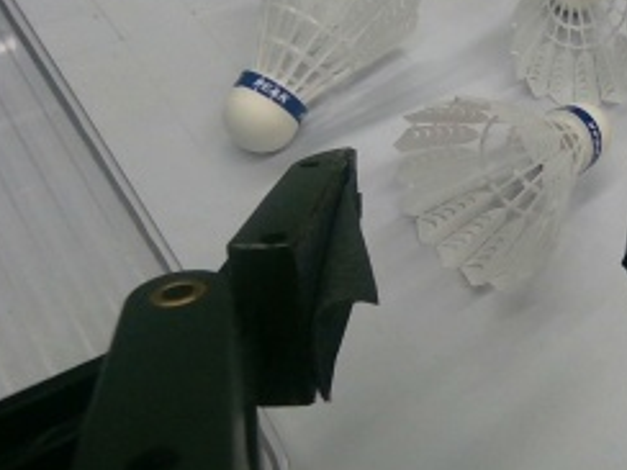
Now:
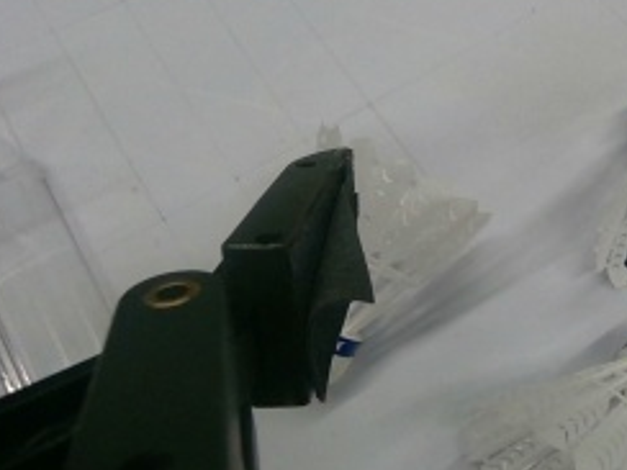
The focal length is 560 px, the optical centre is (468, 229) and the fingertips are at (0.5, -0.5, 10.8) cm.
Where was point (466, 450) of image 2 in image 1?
[404, 210]
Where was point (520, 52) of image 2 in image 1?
out of view
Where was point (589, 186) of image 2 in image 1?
[508, 31]
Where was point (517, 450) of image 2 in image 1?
[450, 208]
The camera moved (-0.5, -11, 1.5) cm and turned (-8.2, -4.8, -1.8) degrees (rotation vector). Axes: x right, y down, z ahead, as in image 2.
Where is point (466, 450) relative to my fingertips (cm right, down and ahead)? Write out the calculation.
Match in image 1: (404, 210)
Lens distortion: small
With the camera's turn undone = (404, 210) rotated by (8.2, 4.8, 1.8) degrees = (453, 128)
Shift in y = 128 − 450 = -322 px
Pixels from centre = 128 − 229 = -101 px
Depth = (focal length × move down − pixels from centre × move ahead) ÷ shift = (560 × (-11) − (-101) × 1.5) ÷ (-322) = (-6160 − (-151.5)) ÷ (-322) = -6008.5 ÷ (-322) = 18.7 cm
Right of the camera = (x − centre x) × depth ÷ focal length = (466 − 468) × 18.7 ÷ 560 = -0.1 cm
Down from the camera = (y − centre y) × depth ÷ focal length = (450 − 229) × 18.7 ÷ 560 = 7.4 cm
From the fingertips = (right, down, depth) − fingertips = (-0.1, 7.4, 18.7) − (0.5, -0.5, 10.8) = (-0.6, 7.9, 7.9) cm
Would the fingertips close on that exact spot? no
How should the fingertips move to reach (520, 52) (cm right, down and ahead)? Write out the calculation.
Match in image 1: out of view, so can't triangulate
Depth ≈ 24.6 cm
Right of the camera = (x − centre x) × depth ÷ focal length = (520 − 468) × 24.6 ÷ 560 = 2.3 cm
Down from the camera = (y − centre y) × depth ÷ focal length = (52 − 229) × 24.6 ÷ 560 = -7.8 cm
From the fingertips = (right, down, depth) − fingertips = (2.3, -7.8, 24.6) − (0.5, -0.5, 10.8) = (1.8, -7.3, 13.8) cm
Would the fingertips close on that exact spot? no
